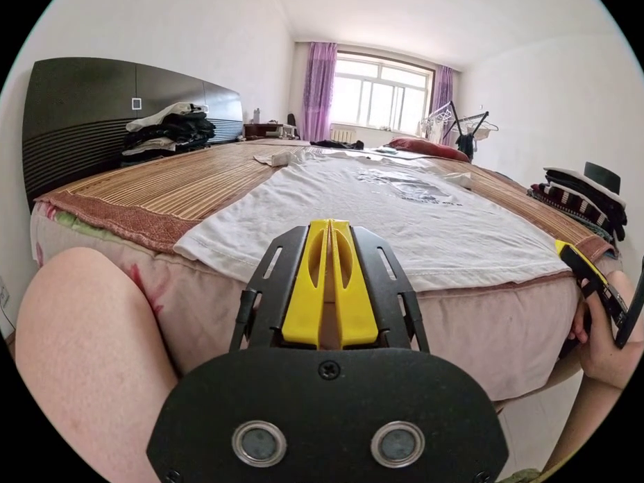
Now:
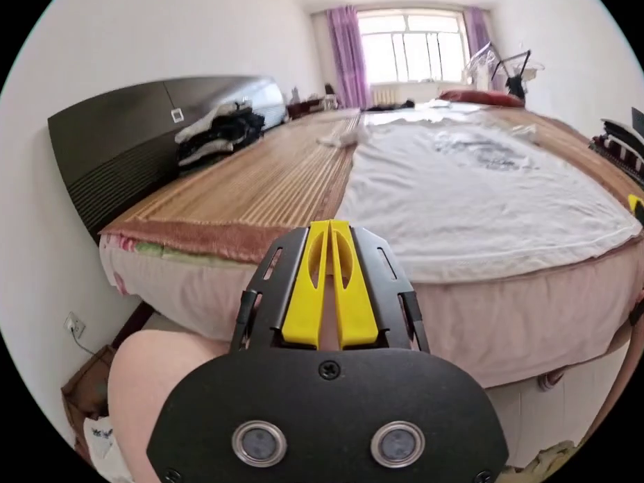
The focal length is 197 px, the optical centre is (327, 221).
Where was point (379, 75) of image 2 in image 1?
[341, 116]
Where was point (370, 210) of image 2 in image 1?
[257, 215]
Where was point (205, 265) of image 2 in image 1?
[99, 238]
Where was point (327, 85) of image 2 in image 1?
[291, 115]
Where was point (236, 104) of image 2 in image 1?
[191, 106]
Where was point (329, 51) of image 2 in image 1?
[300, 83]
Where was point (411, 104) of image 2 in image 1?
[361, 145]
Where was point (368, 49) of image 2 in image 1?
[337, 89]
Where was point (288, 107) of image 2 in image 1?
[246, 126]
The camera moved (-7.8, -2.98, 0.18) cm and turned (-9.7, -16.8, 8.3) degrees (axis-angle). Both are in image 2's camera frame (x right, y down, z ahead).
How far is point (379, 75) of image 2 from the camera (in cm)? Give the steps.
Match in image 1: (341, 116)
Lens distortion: too large to triangulate
Depth ≈ 327.5 cm
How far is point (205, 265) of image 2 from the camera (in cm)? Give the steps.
Match in image 1: (99, 238)
Lens distortion: too large to triangulate
Depth ≈ 23.1 cm
